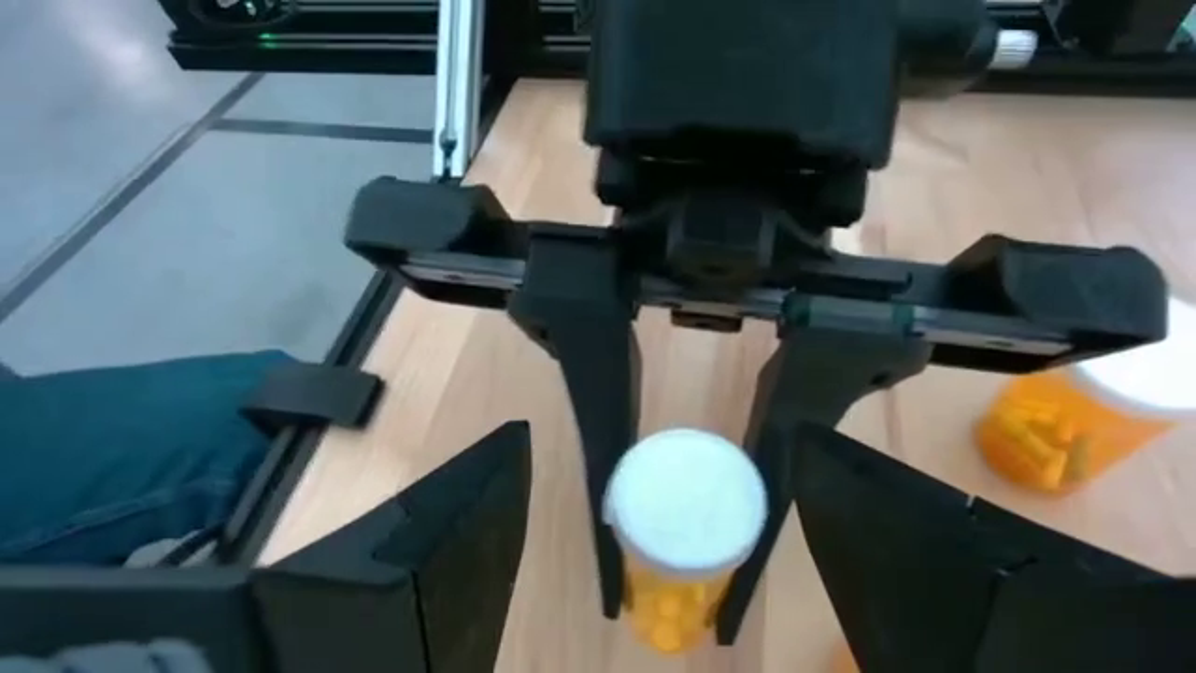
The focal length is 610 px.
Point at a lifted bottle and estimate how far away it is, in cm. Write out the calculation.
Position in the image: (683, 533)
Endpoints: (605, 501), (737, 567)
Size in the image = √((737 − 605)² + (567 − 501)²) = 148 px
Actual size ≈ 2.4 cm
Distance = focal length × actual size / size in the image = 610 × 2.4 / 148 = 9.9 cm
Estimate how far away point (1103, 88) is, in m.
0.341
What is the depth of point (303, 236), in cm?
159.6
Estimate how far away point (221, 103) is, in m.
2.084
